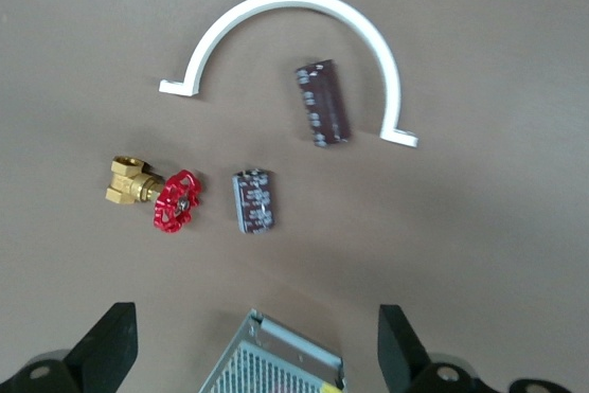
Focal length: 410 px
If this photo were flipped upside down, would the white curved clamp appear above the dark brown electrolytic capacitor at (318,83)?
no
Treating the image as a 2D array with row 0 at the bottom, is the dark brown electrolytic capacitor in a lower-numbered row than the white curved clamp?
yes
